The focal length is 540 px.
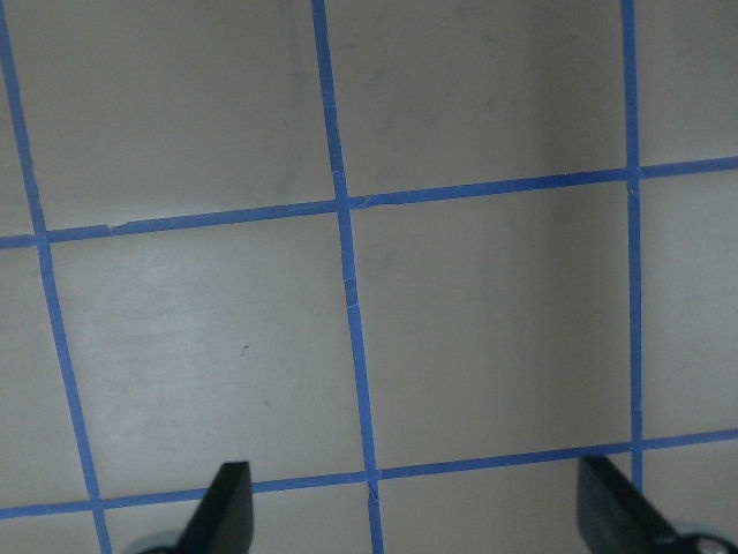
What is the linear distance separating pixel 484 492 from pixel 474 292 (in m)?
0.18

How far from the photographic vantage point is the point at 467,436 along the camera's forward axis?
471 millimetres

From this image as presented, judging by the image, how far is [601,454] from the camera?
47.7 cm

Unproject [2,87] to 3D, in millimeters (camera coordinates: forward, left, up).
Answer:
(412, 286, 147)

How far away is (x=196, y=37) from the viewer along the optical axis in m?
0.41

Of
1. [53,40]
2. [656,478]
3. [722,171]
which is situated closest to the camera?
[53,40]

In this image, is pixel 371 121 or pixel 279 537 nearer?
pixel 371 121

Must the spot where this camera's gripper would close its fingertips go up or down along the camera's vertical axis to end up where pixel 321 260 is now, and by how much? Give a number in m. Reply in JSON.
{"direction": "up", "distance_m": 0.071}

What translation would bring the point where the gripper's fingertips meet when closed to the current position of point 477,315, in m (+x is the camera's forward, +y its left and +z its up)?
(0.293, -0.078, 0.025)

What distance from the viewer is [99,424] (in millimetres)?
462

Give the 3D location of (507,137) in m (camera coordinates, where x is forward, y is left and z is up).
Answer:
(0.428, -0.109, 0.111)

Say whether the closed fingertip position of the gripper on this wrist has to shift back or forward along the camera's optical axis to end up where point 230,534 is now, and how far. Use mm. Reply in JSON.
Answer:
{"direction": "back", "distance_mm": 37}

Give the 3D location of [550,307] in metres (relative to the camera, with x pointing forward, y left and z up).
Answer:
(0.453, -0.151, -0.026)

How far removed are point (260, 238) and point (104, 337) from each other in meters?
0.16

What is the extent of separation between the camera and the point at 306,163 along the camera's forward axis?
1.403 feet

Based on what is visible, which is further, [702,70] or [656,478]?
[656,478]

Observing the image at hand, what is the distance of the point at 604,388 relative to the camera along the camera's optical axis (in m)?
0.47

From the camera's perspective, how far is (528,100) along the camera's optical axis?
423 mm

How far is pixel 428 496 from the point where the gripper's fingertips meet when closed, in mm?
352

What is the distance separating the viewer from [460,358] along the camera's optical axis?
0.46 m

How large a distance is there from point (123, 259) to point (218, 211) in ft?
0.29

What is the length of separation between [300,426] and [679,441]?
0.34 metres

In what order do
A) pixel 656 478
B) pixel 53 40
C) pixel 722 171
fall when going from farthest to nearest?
pixel 656 478
pixel 722 171
pixel 53 40

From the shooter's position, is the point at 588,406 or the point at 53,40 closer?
the point at 53,40

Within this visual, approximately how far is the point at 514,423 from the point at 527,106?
0.27 m

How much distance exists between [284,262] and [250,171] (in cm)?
7.8

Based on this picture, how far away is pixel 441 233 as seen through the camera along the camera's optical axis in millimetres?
440
